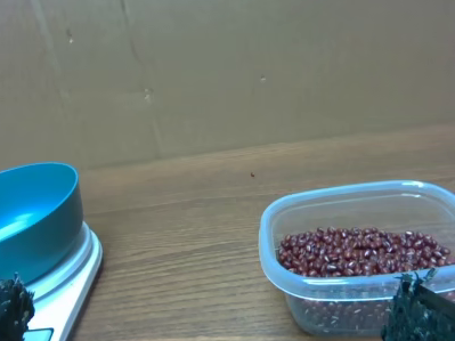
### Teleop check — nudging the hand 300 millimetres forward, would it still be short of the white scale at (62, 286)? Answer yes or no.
No.

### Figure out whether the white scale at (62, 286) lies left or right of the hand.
Left.

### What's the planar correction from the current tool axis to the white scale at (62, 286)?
Left by 147 millimetres, then down by 182 millimetres.

